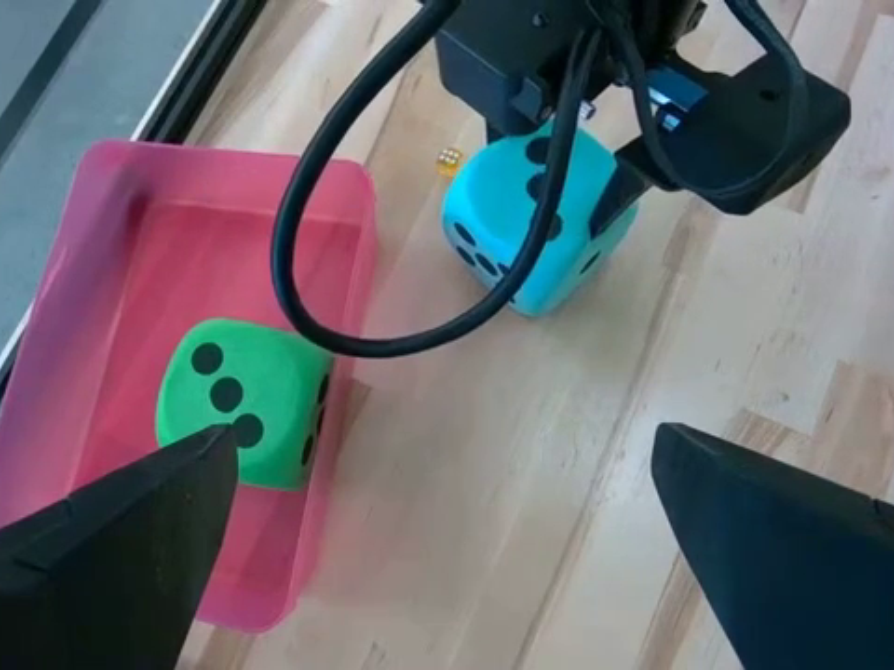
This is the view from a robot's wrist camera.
[request] Is the bright green die at x=241, y=402 to your left, gripper-wise?
[reply] yes
[request] The bright green die at x=241, y=402: how far in front of the fingers, along the direction the hand points? No need to be exact. Answer in a sentence.
[reply] Along the gripper's pointing direction, the bright green die at x=241, y=402 lies ahead of the fingertips by 175 millimetres.
